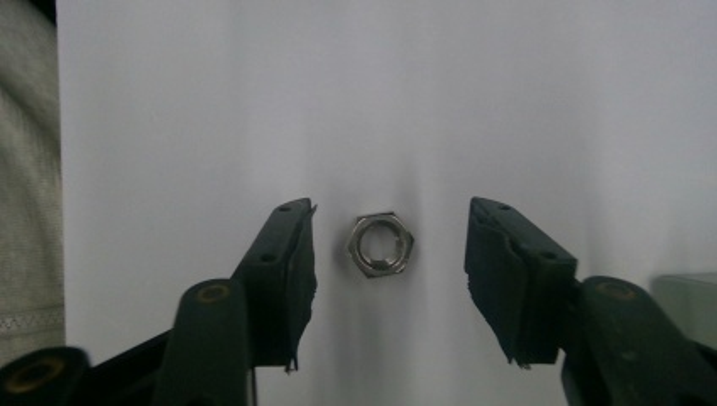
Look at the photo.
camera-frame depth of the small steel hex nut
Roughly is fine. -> About 5 inches.
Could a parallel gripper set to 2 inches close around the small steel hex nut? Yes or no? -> Yes.
